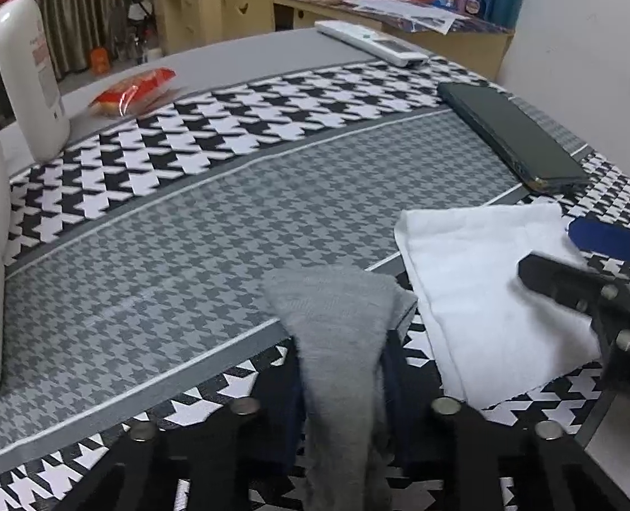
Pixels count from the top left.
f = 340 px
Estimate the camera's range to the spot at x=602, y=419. 106 millimetres
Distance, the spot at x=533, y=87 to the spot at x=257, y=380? 1127 millimetres
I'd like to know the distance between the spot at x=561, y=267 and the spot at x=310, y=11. 852 millimetres
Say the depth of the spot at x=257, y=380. 94 millimetres
